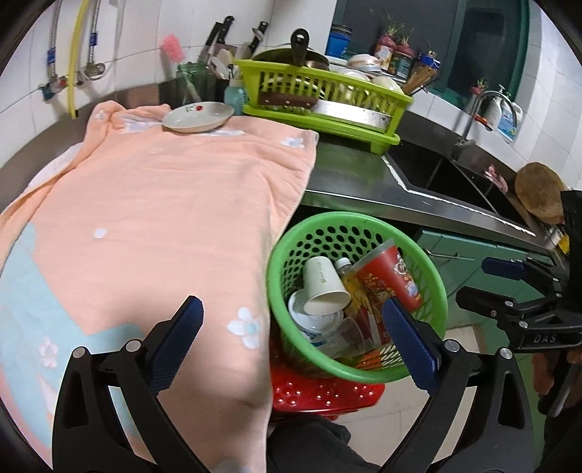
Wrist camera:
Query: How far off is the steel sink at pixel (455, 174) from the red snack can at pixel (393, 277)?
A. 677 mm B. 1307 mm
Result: A. 677 mm
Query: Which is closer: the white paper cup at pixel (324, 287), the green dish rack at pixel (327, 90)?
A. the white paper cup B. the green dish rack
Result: A. the white paper cup
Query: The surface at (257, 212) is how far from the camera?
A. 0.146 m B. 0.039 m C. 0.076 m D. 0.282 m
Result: D. 0.282 m
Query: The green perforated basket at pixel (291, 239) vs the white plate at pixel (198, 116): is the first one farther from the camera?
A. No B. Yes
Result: A. No
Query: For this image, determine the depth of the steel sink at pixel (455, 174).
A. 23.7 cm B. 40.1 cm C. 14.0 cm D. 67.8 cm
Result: D. 67.8 cm
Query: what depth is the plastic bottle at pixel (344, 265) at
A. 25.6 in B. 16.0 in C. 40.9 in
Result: B. 16.0 in
